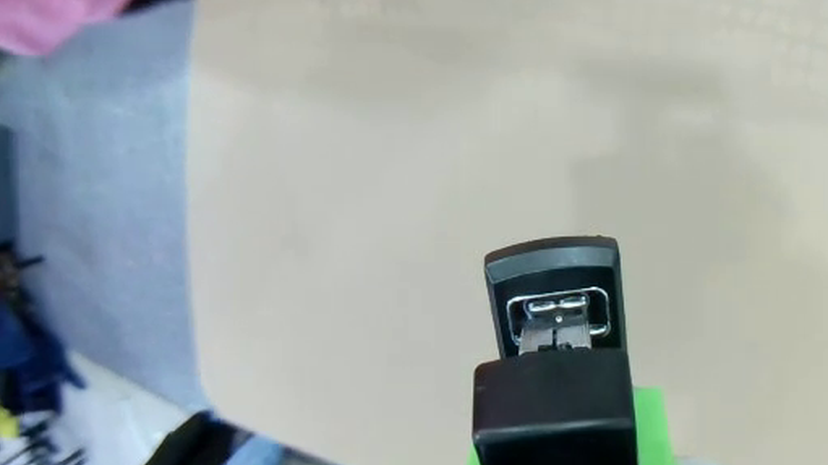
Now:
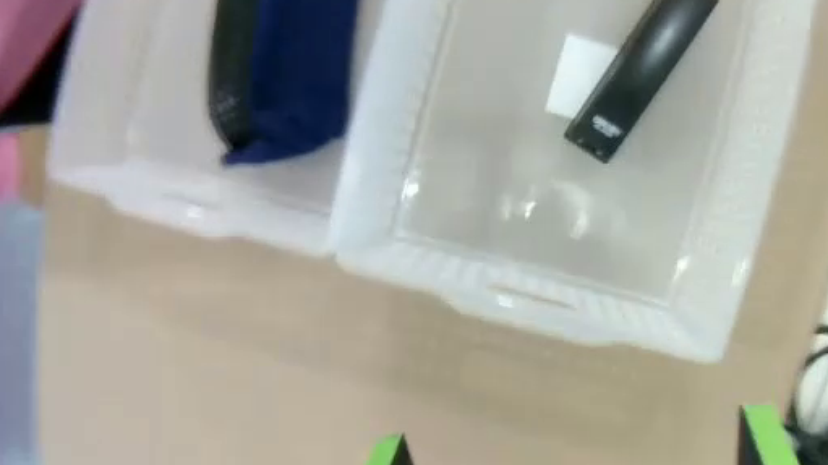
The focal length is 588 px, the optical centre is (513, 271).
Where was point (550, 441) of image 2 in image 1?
[777, 124]
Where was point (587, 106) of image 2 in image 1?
out of view
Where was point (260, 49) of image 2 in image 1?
out of view
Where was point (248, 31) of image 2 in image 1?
out of view
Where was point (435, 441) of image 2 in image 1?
[647, 133]
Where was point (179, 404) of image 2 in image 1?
[348, 143]
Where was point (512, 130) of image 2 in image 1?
out of view
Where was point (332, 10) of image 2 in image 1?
out of view
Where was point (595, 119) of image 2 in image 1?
out of view
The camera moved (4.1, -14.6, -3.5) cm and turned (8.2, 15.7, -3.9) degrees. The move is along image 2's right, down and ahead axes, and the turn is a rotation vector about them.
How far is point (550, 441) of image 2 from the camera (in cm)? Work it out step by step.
In image 1: (777, 124)
Lens distortion: too large to triangulate
Estimated depth ≈ 38.8 cm
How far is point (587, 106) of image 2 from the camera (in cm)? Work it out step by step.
In image 1: out of view, so can't triangulate
Estimated depth ≈ 32.4 cm
